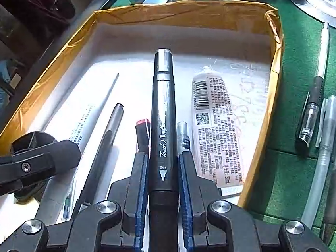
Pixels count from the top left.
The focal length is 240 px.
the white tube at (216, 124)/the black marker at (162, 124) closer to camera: black marker
